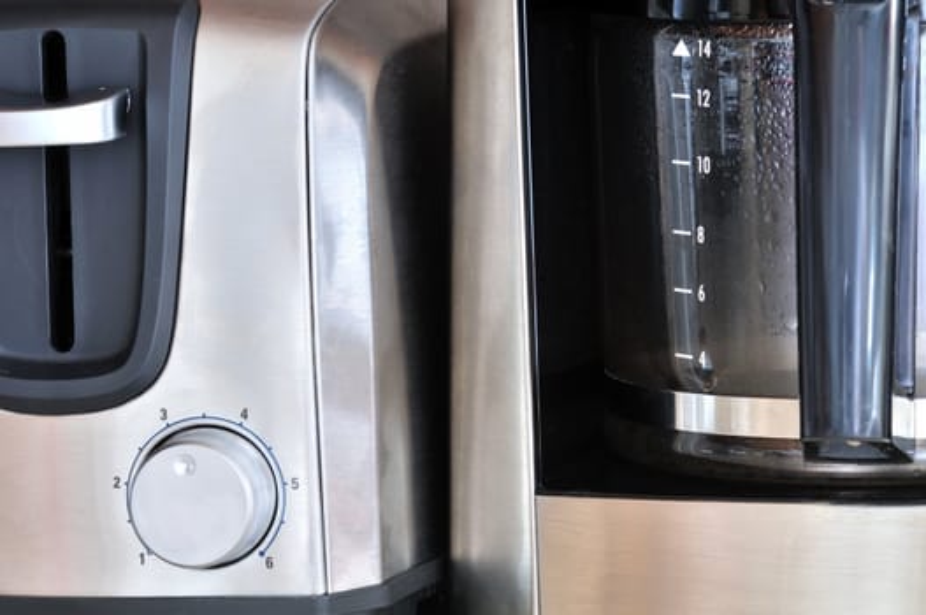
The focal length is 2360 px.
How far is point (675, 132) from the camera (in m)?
0.641
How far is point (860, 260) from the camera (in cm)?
56.6
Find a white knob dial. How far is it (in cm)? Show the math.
Location: (202, 498)
Edges: (132, 522), (273, 473)
Size in pixels = √((273 − 132)² + (522 − 473)²) = 149 px
Real size ≈ 3.8 cm
Depth = focal length × real size ÷ size in pixels = 2360 × 3.8 ÷ 149 = 60.2 cm
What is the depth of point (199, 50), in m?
0.609
